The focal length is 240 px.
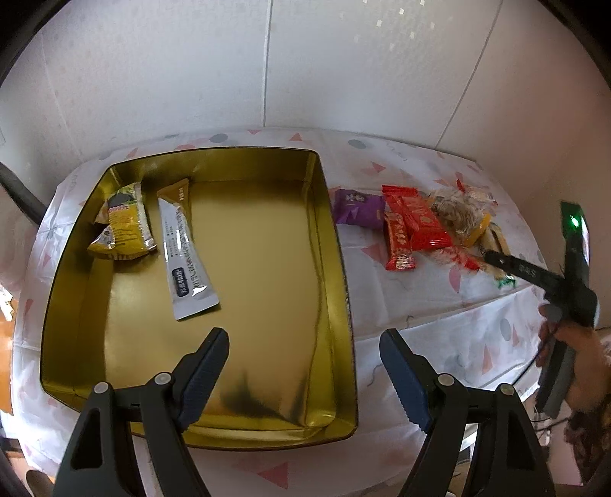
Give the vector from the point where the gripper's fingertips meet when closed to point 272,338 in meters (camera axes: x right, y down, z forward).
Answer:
(-0.027, 0.029, 0.068)

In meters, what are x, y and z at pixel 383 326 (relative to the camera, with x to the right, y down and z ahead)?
(0.079, 0.060, 0.217)

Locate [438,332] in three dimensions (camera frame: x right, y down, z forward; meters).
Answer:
(0.148, 0.074, 0.220)

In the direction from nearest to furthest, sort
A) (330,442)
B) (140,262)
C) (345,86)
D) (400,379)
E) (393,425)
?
(400,379) → (330,442) → (393,425) → (140,262) → (345,86)

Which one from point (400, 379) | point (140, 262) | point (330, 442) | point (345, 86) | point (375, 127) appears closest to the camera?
point (400, 379)

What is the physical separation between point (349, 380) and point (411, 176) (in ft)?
1.121

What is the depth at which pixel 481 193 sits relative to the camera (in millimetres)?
338

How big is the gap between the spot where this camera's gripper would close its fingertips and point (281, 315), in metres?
0.082

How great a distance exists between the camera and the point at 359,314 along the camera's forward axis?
0.220 m

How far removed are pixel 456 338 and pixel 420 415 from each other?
0.675ft

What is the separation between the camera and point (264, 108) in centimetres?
33.6

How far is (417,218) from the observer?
0.265 metres

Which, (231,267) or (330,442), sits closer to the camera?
(330,442)

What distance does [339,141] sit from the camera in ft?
1.198

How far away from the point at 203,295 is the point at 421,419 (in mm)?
192

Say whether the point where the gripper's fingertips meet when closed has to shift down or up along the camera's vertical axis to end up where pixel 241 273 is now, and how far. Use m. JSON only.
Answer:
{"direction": "up", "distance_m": 0.027}

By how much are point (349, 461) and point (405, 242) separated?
0.771 ft

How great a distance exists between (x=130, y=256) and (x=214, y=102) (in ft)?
0.933

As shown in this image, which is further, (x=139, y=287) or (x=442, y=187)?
(x=442, y=187)

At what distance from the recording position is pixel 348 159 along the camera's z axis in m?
0.340

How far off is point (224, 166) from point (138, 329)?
208 millimetres

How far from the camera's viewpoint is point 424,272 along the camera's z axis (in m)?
0.258

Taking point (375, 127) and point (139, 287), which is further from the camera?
point (375, 127)

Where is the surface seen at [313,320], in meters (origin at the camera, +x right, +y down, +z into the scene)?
(0.009, 0.050, 0.212)

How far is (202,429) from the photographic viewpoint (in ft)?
0.472

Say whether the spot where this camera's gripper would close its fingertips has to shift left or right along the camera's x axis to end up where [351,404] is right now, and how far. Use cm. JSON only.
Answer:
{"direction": "right", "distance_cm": 3.4}

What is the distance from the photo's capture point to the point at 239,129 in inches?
13.87
